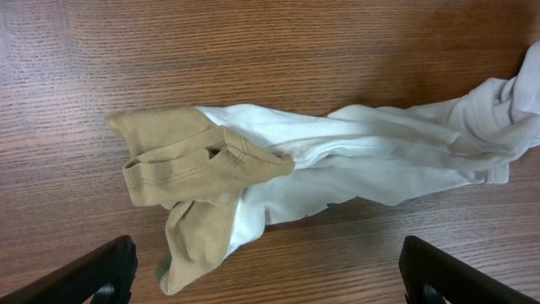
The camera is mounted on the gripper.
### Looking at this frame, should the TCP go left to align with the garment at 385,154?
no

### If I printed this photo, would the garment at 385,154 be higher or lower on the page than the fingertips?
higher

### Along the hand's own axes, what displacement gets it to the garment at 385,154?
9.0 cm right, 2.3 cm down and 11.9 cm forward

